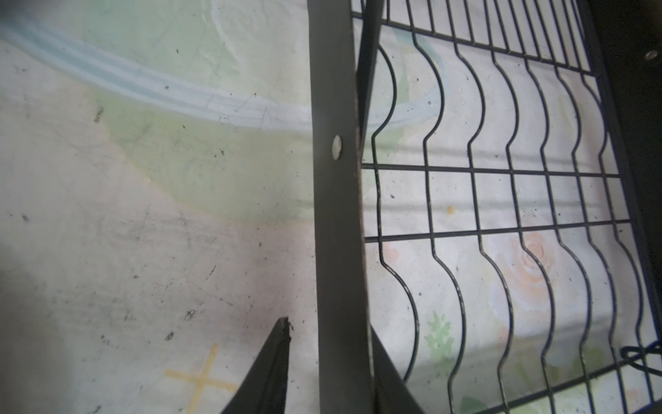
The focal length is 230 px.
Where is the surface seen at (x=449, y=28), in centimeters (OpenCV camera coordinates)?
(10.5, -13.2, 19.2)

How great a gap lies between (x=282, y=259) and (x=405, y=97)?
0.136 m

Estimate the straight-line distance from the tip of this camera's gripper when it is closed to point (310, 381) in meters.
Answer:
0.051

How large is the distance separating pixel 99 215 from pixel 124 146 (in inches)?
1.31

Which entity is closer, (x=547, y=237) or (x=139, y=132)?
(x=139, y=132)

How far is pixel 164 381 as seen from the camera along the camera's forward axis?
107 mm

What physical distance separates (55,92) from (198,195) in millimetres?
80

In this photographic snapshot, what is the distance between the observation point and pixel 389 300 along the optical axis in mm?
143

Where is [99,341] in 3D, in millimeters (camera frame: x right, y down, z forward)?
(-99, 59, 103)

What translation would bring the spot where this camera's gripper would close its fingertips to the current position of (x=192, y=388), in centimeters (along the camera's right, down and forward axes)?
(-6.1, 3.3, 1.5)

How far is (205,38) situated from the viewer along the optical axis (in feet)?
0.453

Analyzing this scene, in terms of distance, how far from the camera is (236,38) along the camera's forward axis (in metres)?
0.143

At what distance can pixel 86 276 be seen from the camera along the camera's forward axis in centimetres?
10.5

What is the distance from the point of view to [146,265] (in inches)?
4.41

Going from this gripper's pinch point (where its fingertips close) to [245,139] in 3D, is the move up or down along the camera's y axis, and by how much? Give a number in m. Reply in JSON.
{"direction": "up", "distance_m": 0.084}

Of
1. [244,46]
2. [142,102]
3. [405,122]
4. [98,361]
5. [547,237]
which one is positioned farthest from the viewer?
[547,237]

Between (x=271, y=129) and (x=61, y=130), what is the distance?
99mm

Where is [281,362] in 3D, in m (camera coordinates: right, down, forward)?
(-0.013, 0.049, 0.074)

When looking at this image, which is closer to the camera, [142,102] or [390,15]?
[142,102]

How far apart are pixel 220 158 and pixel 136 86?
0.055 m

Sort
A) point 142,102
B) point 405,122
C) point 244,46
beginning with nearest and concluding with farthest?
point 142,102 < point 244,46 < point 405,122

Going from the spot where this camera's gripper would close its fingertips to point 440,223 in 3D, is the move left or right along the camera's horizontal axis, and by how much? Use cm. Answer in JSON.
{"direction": "right", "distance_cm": 8.2}

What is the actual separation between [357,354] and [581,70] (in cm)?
34.3

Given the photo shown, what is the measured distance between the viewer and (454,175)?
0.556ft

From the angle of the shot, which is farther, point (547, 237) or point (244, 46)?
point (547, 237)

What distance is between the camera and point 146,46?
0.128 metres

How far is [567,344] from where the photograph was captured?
178 mm
